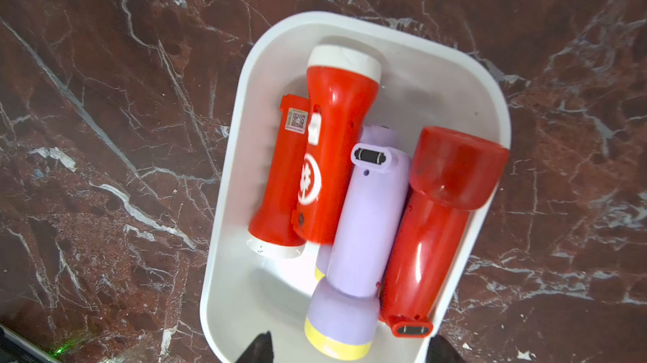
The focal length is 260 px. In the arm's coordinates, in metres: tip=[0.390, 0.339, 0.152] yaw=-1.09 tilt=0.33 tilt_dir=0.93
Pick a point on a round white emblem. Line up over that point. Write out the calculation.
Round white emblem: at (305, 184)
Where the gripper would land: (365, 269)
Error right in the image ≈ -0.044 m
Error up in the image ≈ 0.044 m
Image right, in the arm's axes = (cos(yaw), sin(yaw)) = (cos(-1.09), sin(-1.09)) = (0.462, -0.887)
Image up, in the arm's axes = (-sin(yaw), cos(yaw)) = (0.887, 0.462)
Move = error right × image right + error up × image up = -0.044 × (0.462, -0.887) + 0.044 × (0.887, 0.462) = (0.019, 0.059) m
Goal = tip + move = (0.390, 0.339) + (0.019, 0.059) = (0.409, 0.398) m
Distance to move = √(0.019² + 0.059²) = 0.062 m
Lined up before moving (within 0.02 m)? 0.062 ≥ 0.02, so no
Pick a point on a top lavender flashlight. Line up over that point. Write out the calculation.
Top lavender flashlight: at (368, 221)
Where the gripper would land: (365, 269)
Error right in the image ≈ 0.001 m
Error up in the image ≈ 0.026 m
Image right, in the arm's axes = (cos(yaw), sin(yaw)) = (cos(-1.09), sin(-1.09)) = (0.462, -0.887)
Image up, in the arm's axes = (-sin(yaw), cos(yaw)) = (0.887, 0.462)
Move = error right × image right + error up × image up = 0.001 × (0.462, -0.887) + 0.026 × (0.887, 0.462) = (0.024, 0.011) m
Goal = tip + move = (0.390, 0.339) + (0.024, 0.011) = (0.414, 0.350) m
Distance to move = √(0.024² + 0.011²) = 0.026 m
Lined up before moving (within 0.02 m)? 0.026 ≥ 0.02, so no
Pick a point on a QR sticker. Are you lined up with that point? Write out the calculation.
QR sticker: at (297, 121)
Where the gripper would land: (365, 269)
Error right in the image ≈ -0.055 m
Error up in the image ≈ 0.085 m
Image right, in the arm's axes = (cos(yaw), sin(yaw)) = (cos(-1.09), sin(-1.09)) = (0.462, -0.887)
Image up, in the arm's axes = (-sin(yaw), cos(yaw)) = (0.887, 0.462)
Move = error right × image right + error up × image up = -0.055 × (0.462, -0.887) + 0.085 × (0.887, 0.462) = (0.050, 0.088) m
Goal = tip + move = (0.390, 0.339) + (0.050, 0.088) = (0.440, 0.427) m
Distance to move = √(0.050² + 0.088²) = 0.101 m
Lined up (within 0.02 m)? 0.101 ≥ 0.02, so no
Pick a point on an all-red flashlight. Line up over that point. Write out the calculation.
All-red flashlight: at (430, 241)
Where the gripper would land: (365, 269)
Error right in the image ≈ 0.037 m
Error up in the image ≈ 0.018 m
Image right, in the arm's axes = (cos(yaw), sin(yaw)) = (cos(-1.09), sin(-1.09)) = (0.462, -0.887)
Image up, in the arm's axes = (-sin(yaw), cos(yaw)) = (0.887, 0.462)
Move = error right × image right + error up × image up = 0.037 × (0.462, -0.887) + 0.018 × (0.887, 0.462) = (0.033, -0.025) m
Goal = tip + move = (0.390, 0.339) + (0.033, -0.025) = (0.423, 0.314) m
Distance to move = √(0.033² + (-0.025)²) = 0.041 m
Lined up before moving (within 0.02 m)? 0.041 ≥ 0.02, so no
